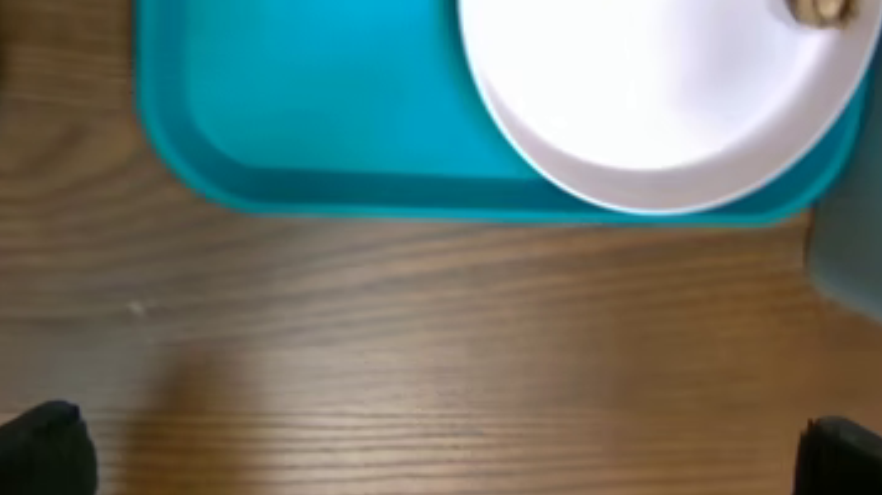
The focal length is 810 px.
left or right from the fingertips to the white plate located at (660, 85)	Right
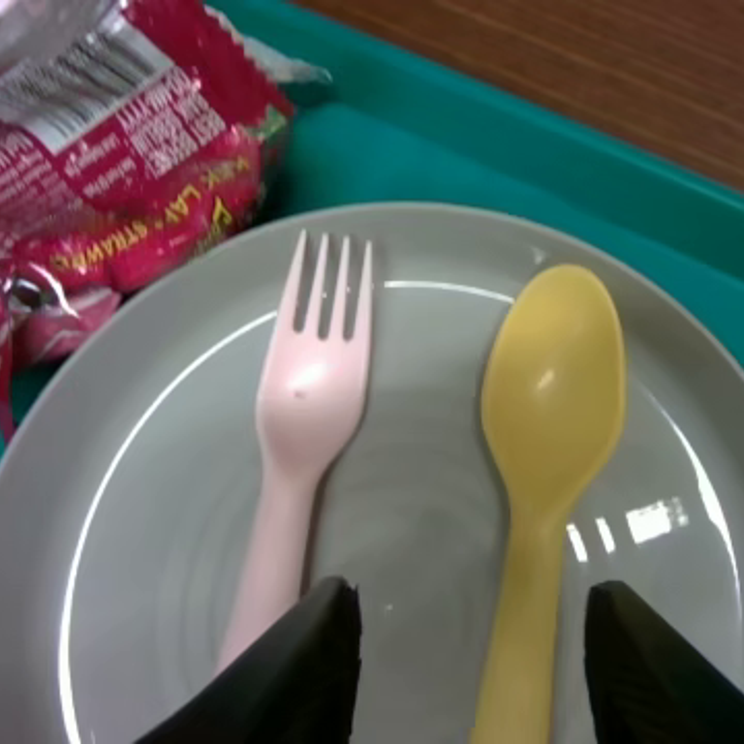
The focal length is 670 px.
left or right from the fingertips to the red wrapper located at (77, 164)	Left
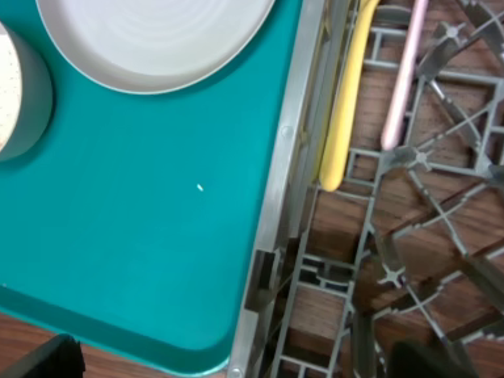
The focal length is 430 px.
left or right from the fingertips to the white plate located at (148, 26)	Left
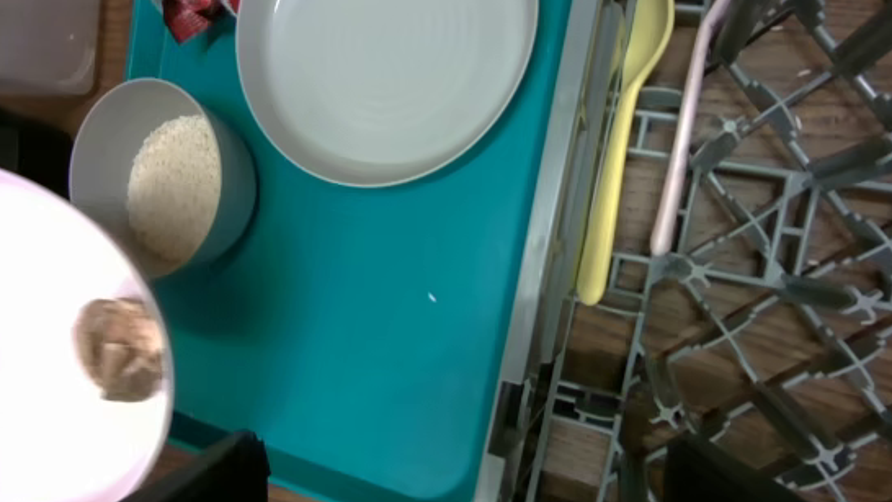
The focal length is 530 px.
left or right from the fingertips to the white plate located at (383, 56)	Left
